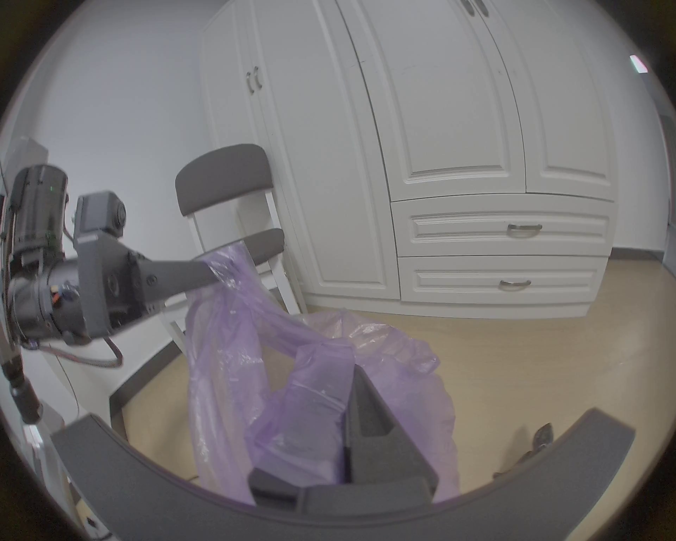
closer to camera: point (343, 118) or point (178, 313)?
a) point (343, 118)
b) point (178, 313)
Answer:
b)
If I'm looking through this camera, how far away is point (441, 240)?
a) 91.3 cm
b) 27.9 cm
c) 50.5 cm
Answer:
c)
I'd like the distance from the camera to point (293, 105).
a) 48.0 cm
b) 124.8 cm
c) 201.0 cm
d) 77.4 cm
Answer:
a)
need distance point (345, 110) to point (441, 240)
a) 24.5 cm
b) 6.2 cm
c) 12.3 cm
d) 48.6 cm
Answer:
d)
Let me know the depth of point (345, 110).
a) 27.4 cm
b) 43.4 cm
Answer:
b)
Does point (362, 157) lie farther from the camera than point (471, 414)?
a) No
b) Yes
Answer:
b)
